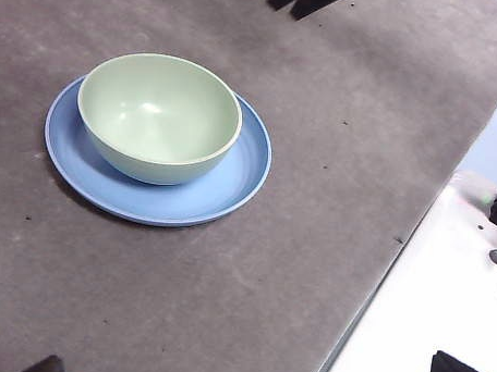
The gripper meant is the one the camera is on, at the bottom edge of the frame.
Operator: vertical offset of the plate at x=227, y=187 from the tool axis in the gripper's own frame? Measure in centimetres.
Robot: down 3.7 centimetres
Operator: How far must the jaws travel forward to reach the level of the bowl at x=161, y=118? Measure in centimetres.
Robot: 38.8 centimetres
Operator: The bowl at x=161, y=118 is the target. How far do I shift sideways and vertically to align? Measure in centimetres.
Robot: left 8.5 centimetres, then up 2.2 centimetres
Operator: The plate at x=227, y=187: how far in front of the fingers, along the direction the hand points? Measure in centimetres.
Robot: 34.6 centimetres
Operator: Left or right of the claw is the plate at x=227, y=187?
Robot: left
